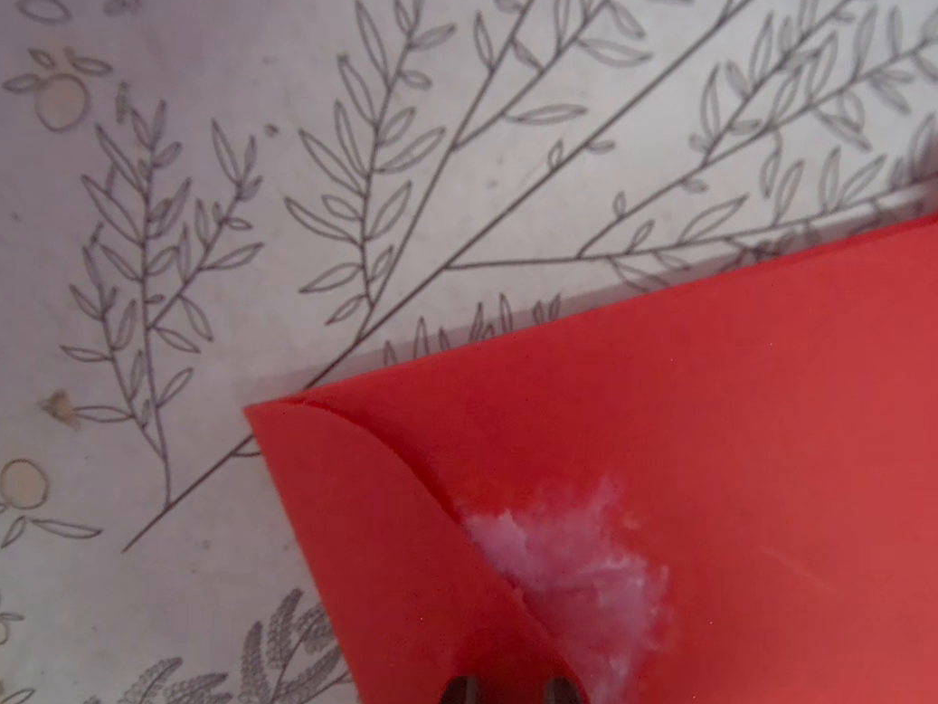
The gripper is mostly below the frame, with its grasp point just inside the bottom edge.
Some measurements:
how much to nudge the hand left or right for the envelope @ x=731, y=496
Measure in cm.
About 2.7 centimetres to the right.
